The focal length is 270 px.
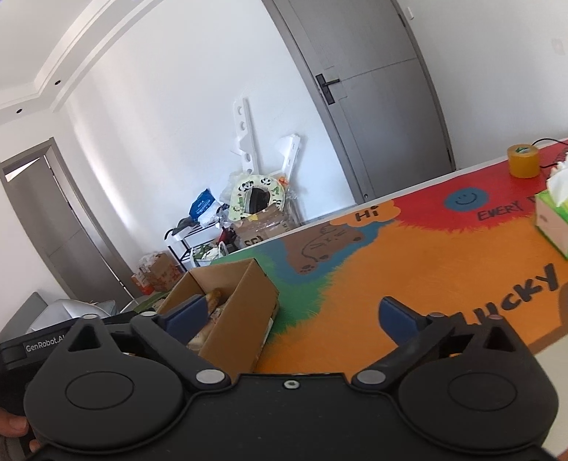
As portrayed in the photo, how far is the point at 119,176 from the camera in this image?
2248 mm

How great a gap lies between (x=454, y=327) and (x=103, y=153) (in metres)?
2.844

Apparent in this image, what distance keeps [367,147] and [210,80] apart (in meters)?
1.243

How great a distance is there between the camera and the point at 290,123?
1829mm

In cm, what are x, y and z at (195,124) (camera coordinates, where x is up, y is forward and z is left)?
(81.1, 192.4, 67.9)

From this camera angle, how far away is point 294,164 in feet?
6.095

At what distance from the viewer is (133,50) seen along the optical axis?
5.400 feet

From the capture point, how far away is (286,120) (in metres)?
1.823

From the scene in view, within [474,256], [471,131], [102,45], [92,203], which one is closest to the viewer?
[474,256]

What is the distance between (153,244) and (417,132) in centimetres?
257.7

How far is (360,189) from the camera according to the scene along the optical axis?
1.994 meters

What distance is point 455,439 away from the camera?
0.031 m

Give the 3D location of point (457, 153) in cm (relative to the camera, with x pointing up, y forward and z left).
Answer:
(55.5, 161.4, -122.8)

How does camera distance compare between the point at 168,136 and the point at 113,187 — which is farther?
the point at 113,187

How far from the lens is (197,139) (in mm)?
1980

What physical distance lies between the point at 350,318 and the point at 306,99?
1718 millimetres

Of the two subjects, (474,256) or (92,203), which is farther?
(92,203)
